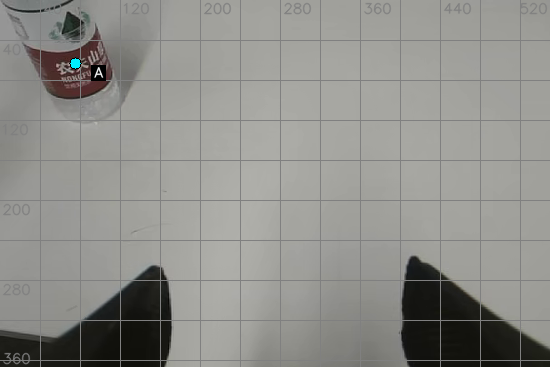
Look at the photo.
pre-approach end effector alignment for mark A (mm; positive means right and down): [-177, -21]
